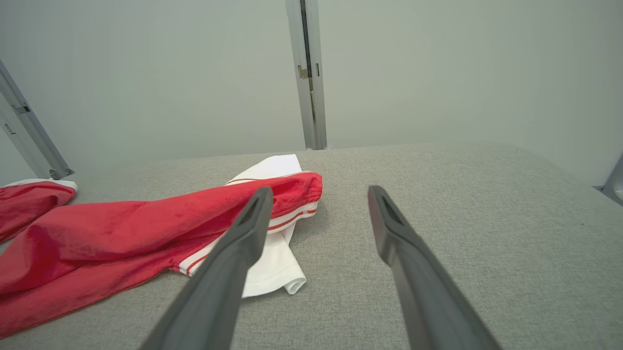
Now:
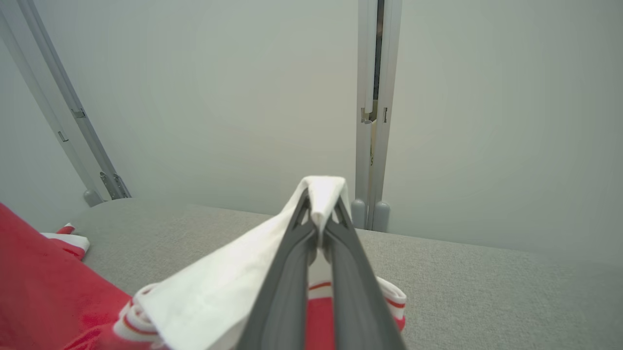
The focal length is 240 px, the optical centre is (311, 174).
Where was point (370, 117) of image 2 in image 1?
[307, 75]
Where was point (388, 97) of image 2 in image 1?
[317, 55]
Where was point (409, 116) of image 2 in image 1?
[335, 68]
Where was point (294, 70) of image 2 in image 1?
[238, 39]
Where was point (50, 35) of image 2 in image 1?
out of view
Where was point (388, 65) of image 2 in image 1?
[313, 28]
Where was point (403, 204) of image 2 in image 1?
[343, 145]
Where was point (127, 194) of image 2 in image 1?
hidden
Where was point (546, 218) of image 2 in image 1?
[445, 136]
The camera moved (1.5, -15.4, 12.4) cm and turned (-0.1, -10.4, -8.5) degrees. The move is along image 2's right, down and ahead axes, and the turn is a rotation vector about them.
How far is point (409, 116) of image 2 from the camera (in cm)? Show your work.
Match in image 1: (335, 68)
Lens distortion: small
With the camera's turn undone = (335, 68) rotated by (0.1, 10.4, 8.5) degrees = (397, 71)
Disparity in y = 71 - 116 = -45 px
Pixels from centre = 71 - 174 = -103 px
Depth = (focal length * move down - pixels from centre * move ahead) / disparity = (240 * (-15.4) - (-103) * 12.4) / (-45) = (-3696 - (-1277.2)) / (-45) = -2418.8 / (-45) = 53.8 cm
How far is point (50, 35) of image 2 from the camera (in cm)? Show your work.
Match in image 1: out of view, so can't triangulate
Estimated depth ≈ 71.5 cm
